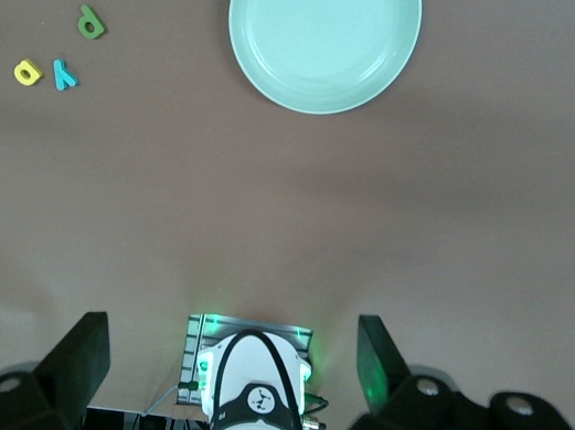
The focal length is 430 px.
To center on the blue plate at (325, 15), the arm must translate right.
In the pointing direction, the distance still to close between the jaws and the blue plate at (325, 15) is 31.2 cm.
